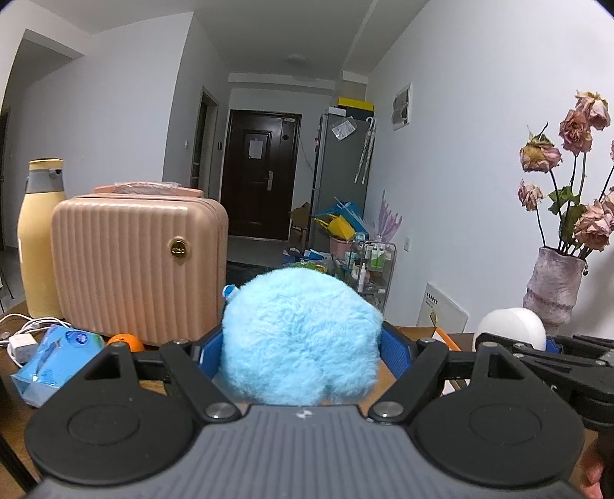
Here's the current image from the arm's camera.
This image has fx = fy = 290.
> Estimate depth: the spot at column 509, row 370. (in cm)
7.4 cm from the camera.
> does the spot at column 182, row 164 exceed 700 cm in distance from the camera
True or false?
false
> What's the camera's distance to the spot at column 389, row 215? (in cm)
I'd estimate 220.9 cm.
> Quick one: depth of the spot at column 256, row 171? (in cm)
Maybe 449.1 cm.
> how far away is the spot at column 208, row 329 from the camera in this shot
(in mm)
Estimated at 404 mm.
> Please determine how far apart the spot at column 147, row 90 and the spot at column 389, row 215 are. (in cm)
Close to 249.6 cm.
